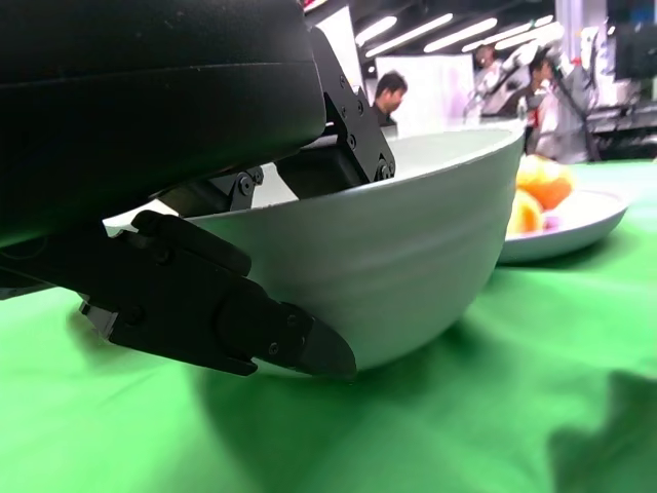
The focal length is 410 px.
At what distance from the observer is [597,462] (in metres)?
0.129

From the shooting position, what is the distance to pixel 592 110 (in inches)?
100.25

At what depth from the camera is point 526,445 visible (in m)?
0.132

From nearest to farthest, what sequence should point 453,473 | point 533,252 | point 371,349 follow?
point 453,473, point 371,349, point 533,252

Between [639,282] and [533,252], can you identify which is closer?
[639,282]

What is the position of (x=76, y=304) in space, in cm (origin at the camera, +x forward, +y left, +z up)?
(38.0, 24.7, -5.4)

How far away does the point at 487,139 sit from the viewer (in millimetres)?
229

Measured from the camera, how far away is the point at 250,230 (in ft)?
0.407

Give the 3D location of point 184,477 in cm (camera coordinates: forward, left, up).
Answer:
(14.5, 5.5, -8.3)

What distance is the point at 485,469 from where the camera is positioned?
0.126 m

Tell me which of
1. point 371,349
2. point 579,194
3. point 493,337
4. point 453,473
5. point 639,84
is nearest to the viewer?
point 453,473

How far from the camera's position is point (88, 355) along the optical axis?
26.1 cm

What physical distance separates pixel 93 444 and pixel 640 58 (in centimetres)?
331.3

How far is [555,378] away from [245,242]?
0.439 feet

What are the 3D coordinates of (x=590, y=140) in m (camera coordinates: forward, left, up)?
(2.457, -1.574, 0.663)

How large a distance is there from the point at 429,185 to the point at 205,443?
0.133 metres

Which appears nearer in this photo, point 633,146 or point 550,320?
point 550,320

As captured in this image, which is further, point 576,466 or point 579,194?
point 579,194

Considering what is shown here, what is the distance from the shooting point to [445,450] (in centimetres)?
13.6

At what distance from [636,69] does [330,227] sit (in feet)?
10.654

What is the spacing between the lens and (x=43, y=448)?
176 millimetres

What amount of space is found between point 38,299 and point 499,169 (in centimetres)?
48.0

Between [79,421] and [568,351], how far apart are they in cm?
23.0
